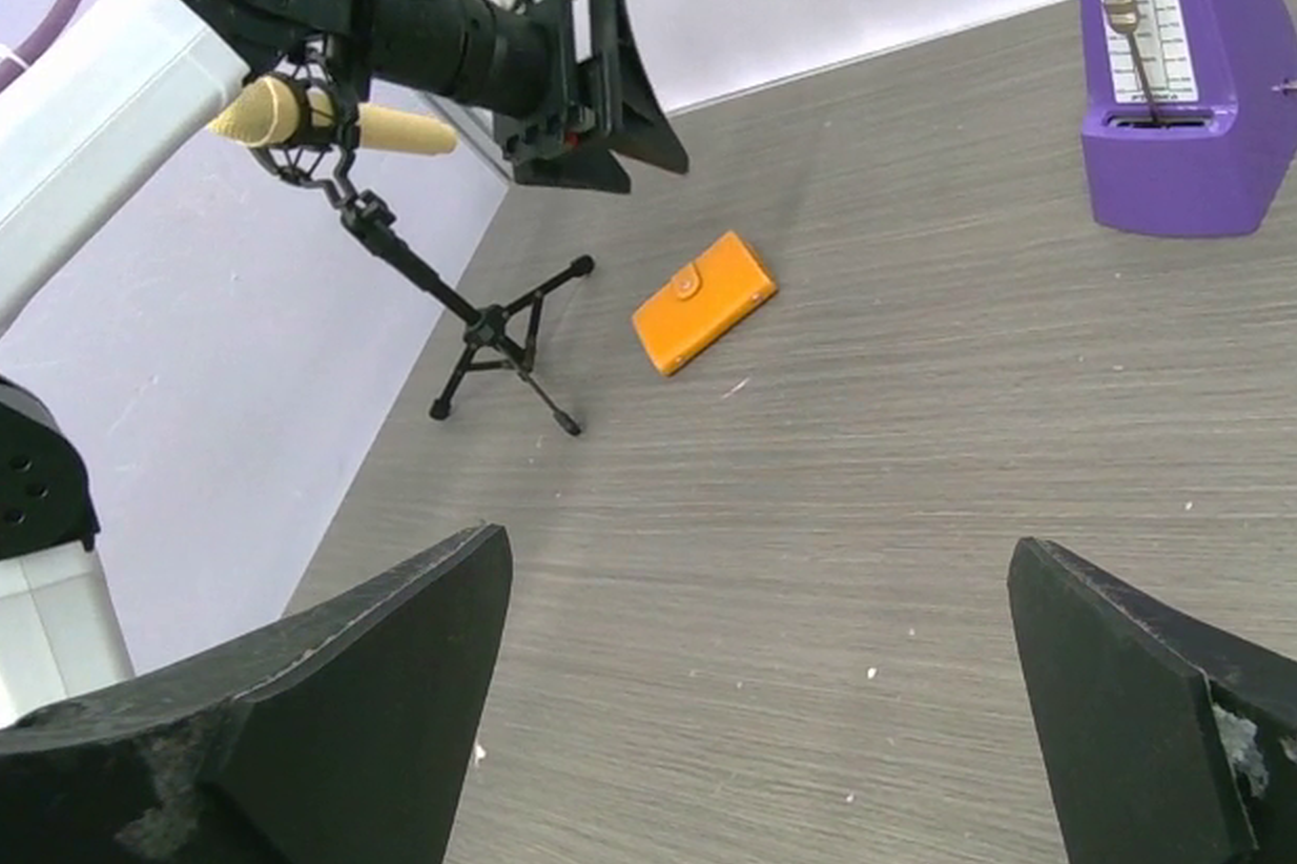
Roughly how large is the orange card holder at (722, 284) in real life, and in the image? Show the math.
Physical size ≈ 10.7 cm
Edge pixels: (643, 348), (755, 260)
Size in pixels = √((755 - 643)² + (348 - 260)²) = 142 px
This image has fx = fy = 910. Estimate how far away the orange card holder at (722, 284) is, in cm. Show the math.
Depth = focal length × physical size / size in pixels = 910 × 10.7 / 142 = 68.6 cm
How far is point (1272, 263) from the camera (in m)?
0.463
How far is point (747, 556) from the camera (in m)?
0.549
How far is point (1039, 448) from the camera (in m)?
0.481
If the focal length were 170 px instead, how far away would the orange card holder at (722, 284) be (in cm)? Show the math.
Depth = focal length × physical size / size in pixels = 170 × 10.7 / 142 = 12.8 cm
